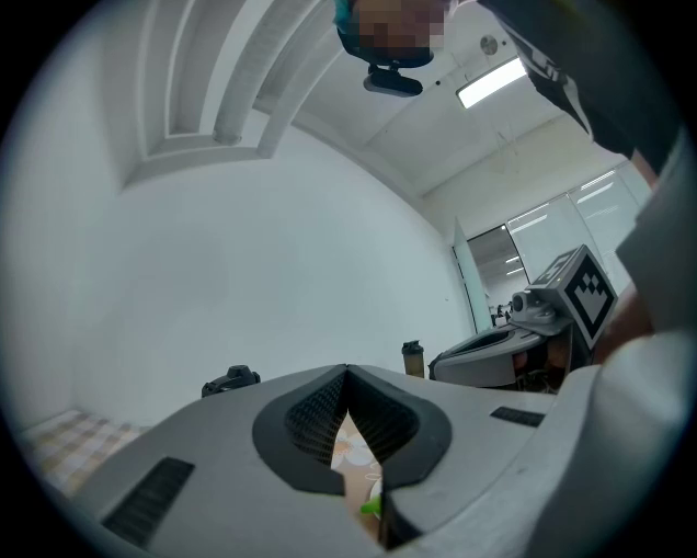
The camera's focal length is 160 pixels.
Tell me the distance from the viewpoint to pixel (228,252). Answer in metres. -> About 0.45 metres
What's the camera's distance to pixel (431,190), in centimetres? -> About 261 centimetres
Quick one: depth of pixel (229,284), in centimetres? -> About 43 centimetres
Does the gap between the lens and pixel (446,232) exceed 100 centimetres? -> Yes
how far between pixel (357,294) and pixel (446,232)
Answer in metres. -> About 2.47 metres
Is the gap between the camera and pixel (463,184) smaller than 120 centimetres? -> No
